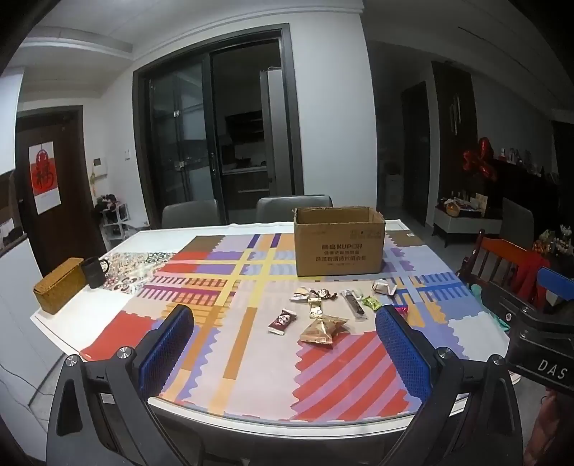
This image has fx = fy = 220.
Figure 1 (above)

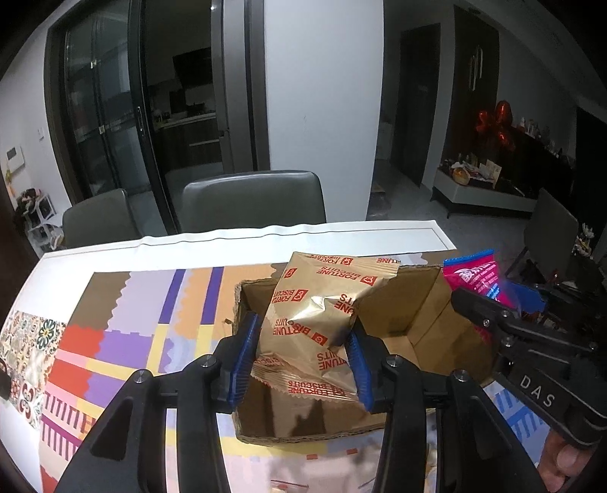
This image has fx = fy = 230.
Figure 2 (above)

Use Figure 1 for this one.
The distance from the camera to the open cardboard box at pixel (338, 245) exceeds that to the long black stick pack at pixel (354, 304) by 9.2 cm.
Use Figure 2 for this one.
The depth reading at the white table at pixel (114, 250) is 50.8 cm.
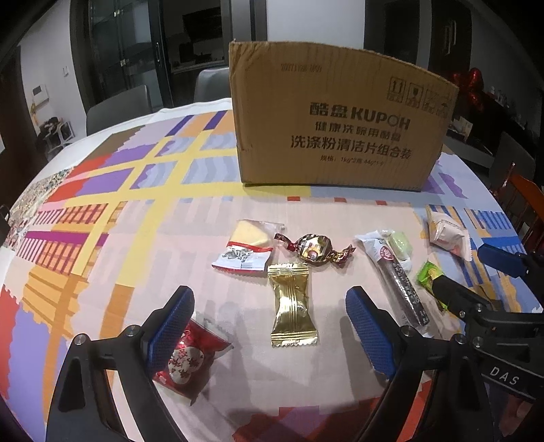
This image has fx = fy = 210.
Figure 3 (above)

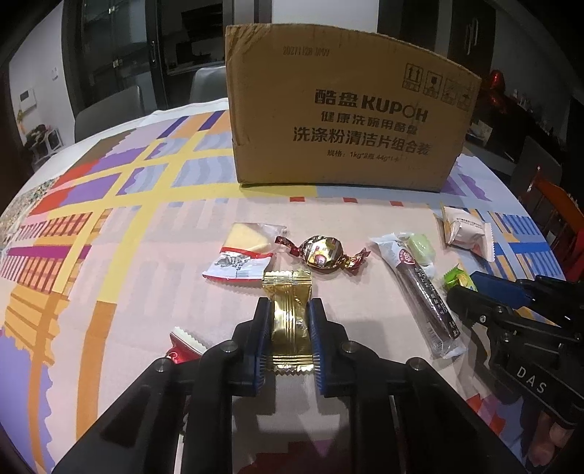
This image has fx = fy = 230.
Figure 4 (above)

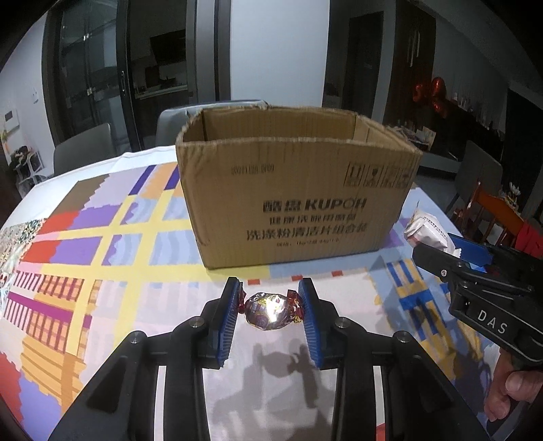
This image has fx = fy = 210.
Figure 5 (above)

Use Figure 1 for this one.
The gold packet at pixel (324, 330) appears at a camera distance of 36.7 cm.
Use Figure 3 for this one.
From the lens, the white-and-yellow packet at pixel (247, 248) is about 16.2 cm away.
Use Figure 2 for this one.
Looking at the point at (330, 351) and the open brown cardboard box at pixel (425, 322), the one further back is the open brown cardboard box at pixel (425, 322).
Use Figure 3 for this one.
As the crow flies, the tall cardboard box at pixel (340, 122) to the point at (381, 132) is 4.5 cm.
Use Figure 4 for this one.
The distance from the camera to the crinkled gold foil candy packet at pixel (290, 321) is 11.5 cm.
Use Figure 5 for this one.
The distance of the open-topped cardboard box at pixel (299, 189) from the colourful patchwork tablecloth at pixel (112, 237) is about 29.9 cm.
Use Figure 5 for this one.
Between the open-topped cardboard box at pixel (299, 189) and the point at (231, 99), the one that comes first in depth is the open-topped cardboard box at pixel (299, 189).
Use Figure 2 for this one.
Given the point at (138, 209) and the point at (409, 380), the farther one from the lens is the point at (138, 209).
